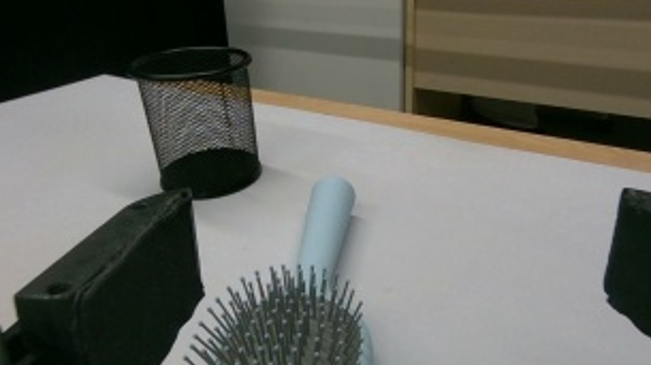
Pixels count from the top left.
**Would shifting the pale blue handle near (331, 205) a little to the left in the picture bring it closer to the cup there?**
yes

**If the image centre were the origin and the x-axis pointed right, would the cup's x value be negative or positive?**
negative

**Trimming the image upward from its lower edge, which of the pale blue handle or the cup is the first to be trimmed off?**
the pale blue handle

